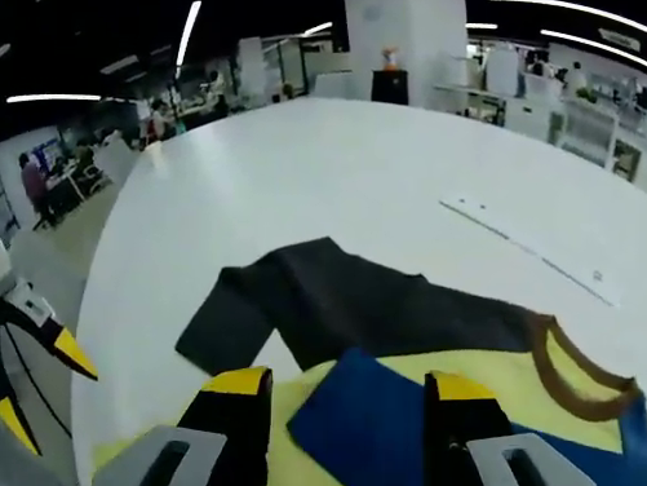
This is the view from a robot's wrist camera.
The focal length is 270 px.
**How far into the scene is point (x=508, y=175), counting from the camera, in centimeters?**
42.6 centimeters

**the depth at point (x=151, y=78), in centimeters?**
415.2 centimeters

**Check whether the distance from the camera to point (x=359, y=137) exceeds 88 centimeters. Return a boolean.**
false

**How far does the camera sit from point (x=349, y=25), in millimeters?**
2725 millimeters

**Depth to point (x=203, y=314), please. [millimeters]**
257 millimeters

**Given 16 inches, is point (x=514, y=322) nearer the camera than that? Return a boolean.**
true

